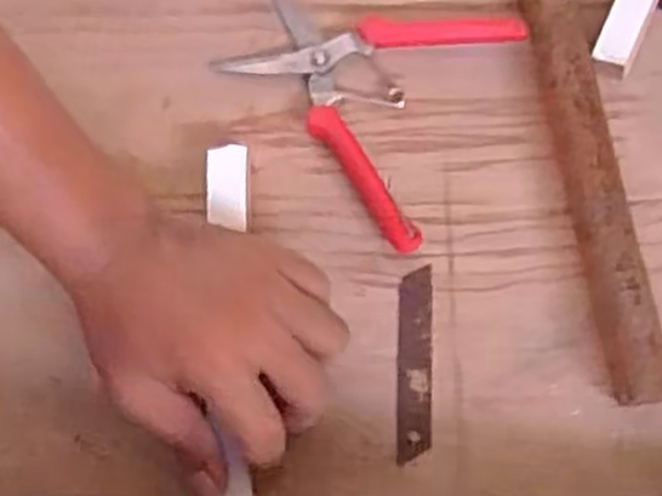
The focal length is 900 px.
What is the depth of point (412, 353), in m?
0.474
